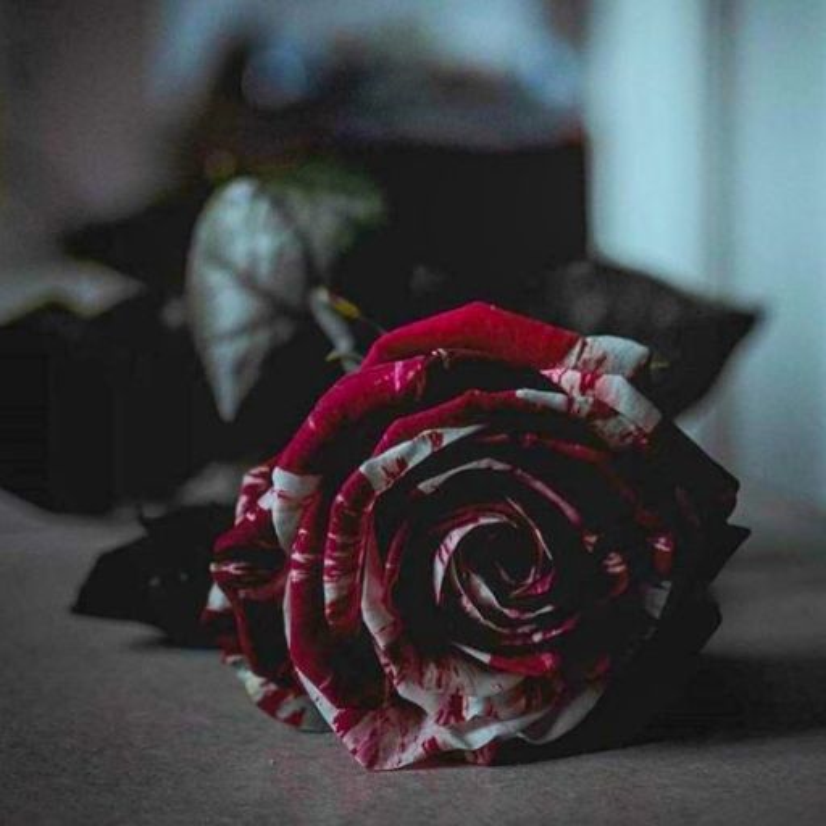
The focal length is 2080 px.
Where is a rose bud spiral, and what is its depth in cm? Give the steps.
Location: (468, 541)
Edge pixels: (241, 671), (671, 425)
Span in pixels = √((671 − 241)² + (671 − 425)²) = 495 px
Real span ≈ 8.3 cm
Distance from the camera = focal length × real span ÷ span in pixels = 2080 × 8.3 ÷ 495 = 34.9 cm
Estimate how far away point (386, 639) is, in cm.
34.5
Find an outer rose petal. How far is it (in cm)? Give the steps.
Location: (508, 341)
Edge pixels: (373, 344), (647, 354)
Span in pixels = √((647 − 373)² + (354 − 344)²) = 274 px
Real span ≈ 4.7 cm
Distance from the camera = focal length × real span ÷ span in pixels = 2080 × 4.7 ÷ 274 = 35.7 cm
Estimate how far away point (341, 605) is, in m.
0.348
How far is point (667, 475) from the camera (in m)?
0.349
